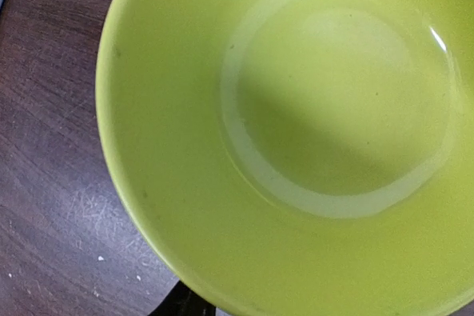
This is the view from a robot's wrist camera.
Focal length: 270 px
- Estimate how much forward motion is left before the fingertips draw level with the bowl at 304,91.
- The bowl at 304,91 is 0.019 m ahead.
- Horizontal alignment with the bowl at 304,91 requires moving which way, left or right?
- Right, as far as I can tell.
